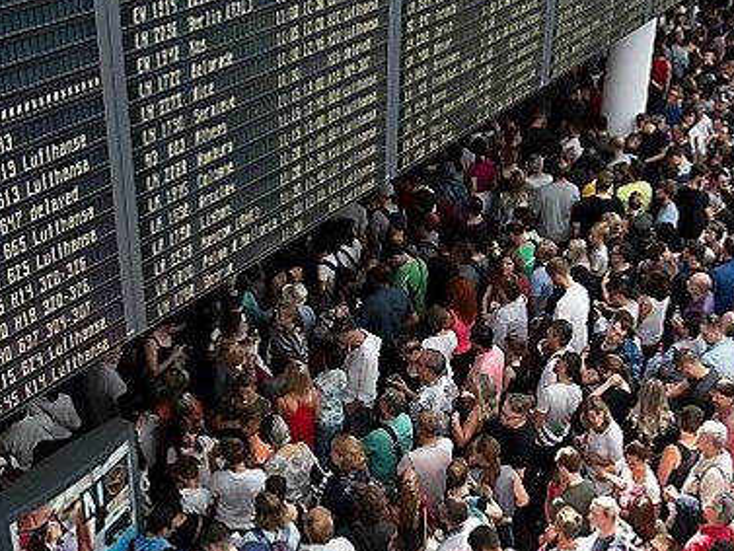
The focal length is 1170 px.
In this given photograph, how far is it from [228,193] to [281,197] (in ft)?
1.52

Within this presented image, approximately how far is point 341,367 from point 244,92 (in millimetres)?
2623

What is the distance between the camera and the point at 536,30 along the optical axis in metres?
8.40

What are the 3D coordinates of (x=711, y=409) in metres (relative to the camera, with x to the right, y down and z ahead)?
(2.09, 0.81, 6.93)

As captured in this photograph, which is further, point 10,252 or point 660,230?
point 660,230

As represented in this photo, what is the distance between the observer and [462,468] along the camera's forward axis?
5.94 metres

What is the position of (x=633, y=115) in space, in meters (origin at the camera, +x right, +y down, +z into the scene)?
(2.83, -1.69, 12.28)

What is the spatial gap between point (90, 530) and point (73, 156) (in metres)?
2.31

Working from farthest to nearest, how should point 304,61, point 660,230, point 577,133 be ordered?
point 577,133
point 660,230
point 304,61

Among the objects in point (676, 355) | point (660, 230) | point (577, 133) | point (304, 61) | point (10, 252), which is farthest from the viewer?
point (577, 133)

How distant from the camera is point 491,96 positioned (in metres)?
8.00

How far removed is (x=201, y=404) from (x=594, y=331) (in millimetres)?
2856

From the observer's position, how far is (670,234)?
9498mm

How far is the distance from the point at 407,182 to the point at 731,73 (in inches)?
209

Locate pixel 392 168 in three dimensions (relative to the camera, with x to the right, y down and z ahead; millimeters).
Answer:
(158, -629, 6927)

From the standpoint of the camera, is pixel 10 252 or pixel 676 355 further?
pixel 676 355

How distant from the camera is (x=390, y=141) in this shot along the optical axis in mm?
6831

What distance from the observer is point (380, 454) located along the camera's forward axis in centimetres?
671

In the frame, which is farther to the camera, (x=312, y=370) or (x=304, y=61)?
(x=312, y=370)

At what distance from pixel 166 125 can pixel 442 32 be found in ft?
8.50

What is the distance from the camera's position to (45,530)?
5815mm

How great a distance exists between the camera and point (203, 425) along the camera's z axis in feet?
22.6

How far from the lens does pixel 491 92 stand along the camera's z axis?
7983 millimetres
